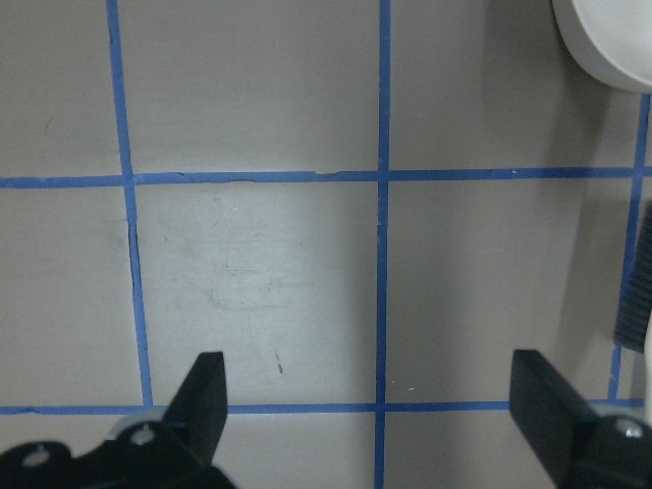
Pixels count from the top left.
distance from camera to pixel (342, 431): 49.6 cm.
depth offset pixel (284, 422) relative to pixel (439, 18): 7.3 cm.
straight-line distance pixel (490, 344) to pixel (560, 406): 38.1 cm.
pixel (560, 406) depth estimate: 11.7 cm.
